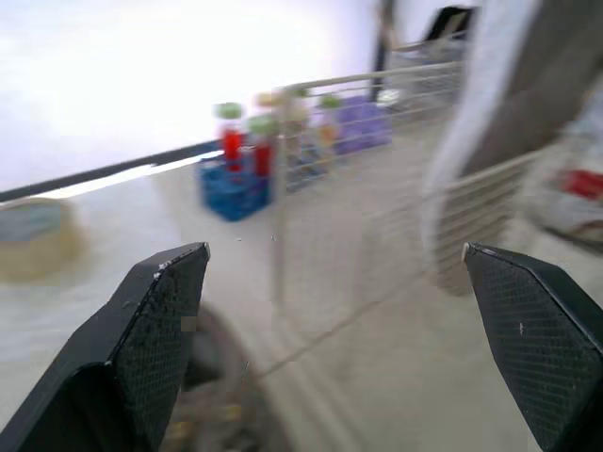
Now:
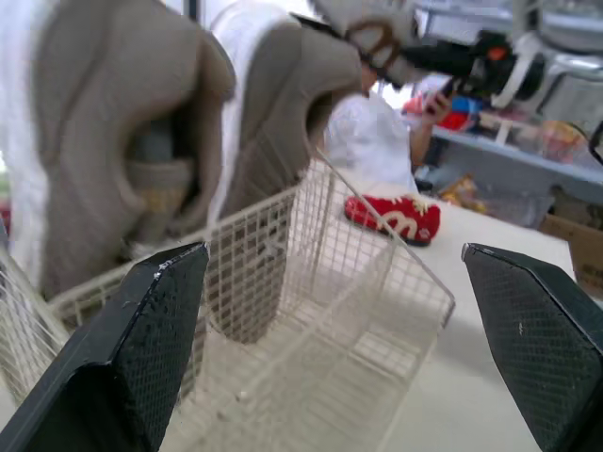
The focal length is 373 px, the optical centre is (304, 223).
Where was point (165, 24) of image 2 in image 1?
out of view
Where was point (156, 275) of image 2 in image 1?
on the gripper
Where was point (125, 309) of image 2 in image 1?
on the gripper
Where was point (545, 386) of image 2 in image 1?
on the gripper
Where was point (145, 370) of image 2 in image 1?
on the gripper
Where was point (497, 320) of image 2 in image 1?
on the gripper
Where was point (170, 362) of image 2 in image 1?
on the gripper
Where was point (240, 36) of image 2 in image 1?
out of view
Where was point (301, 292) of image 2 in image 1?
hidden
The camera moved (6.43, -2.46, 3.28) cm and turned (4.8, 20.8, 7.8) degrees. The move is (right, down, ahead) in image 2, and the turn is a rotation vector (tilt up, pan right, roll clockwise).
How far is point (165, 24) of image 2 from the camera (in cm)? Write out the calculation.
Match in image 1: out of view, so can't triangulate
Depth by eye ≈ 14.8 cm
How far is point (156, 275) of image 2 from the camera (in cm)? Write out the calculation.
Match in image 1: it moves with the camera, so can't triangulate
Depth by eye ≈ 7.2 cm
